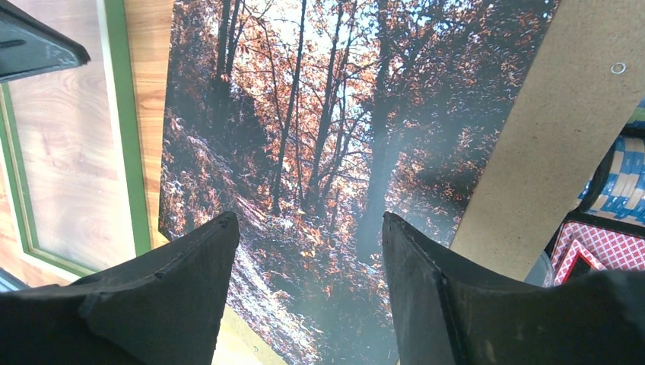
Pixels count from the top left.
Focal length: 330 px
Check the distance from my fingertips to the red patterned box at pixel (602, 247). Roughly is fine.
approximately 6 in
